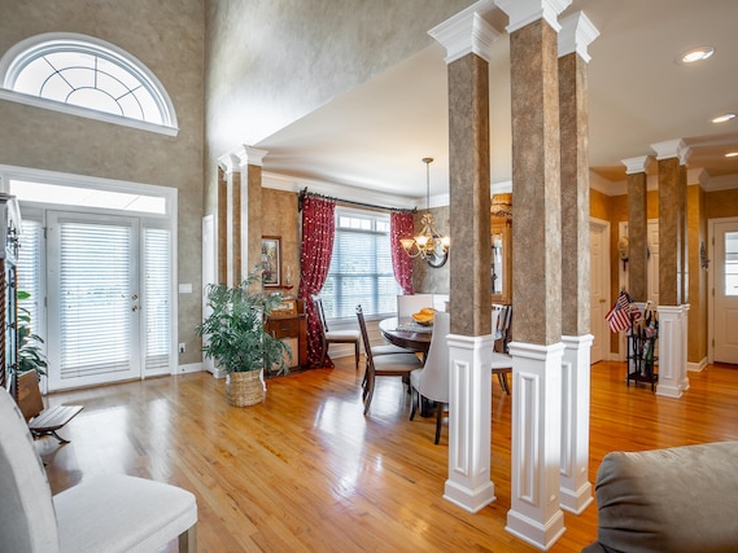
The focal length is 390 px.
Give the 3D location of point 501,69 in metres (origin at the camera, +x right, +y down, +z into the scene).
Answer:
(0.94, -1.47, 2.69)

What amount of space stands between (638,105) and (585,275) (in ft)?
6.73

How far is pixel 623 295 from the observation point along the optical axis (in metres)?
4.41

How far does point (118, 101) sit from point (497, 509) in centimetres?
593

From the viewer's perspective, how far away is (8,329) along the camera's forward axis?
2.50 metres

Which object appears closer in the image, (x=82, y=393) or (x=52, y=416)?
(x=52, y=416)

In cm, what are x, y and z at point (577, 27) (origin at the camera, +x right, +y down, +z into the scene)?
(116, -137, 208)

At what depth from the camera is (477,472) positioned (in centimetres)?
210

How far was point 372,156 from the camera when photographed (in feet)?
15.2

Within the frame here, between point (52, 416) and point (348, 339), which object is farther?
point (348, 339)

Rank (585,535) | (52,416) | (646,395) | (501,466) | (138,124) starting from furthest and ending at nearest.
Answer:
1. (138,124)
2. (646,395)
3. (52,416)
4. (501,466)
5. (585,535)

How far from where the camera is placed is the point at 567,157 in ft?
6.99

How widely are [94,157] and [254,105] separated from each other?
205cm

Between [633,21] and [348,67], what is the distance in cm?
193

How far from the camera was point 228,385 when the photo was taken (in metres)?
3.95

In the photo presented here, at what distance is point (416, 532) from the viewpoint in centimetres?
192

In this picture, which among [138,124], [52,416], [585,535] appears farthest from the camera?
[138,124]

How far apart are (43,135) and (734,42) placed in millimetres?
6198

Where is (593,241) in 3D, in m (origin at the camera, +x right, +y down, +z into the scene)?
(3.27, -0.51, 5.48)

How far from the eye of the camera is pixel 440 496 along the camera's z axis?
222cm

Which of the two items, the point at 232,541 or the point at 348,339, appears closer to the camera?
the point at 232,541

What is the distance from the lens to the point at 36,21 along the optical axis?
14.6 ft

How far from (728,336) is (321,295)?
5953mm
